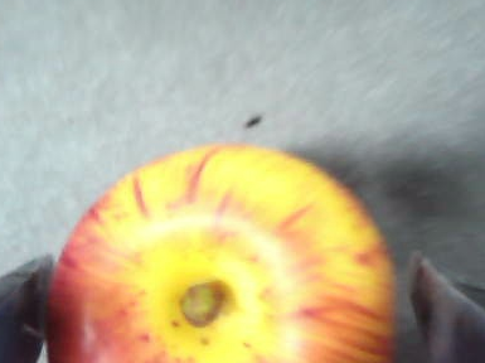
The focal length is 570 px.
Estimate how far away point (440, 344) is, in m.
0.118
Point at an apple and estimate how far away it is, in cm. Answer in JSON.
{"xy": [218, 305], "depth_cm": 9.7}
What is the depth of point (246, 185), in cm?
10.1
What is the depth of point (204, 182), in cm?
10.2
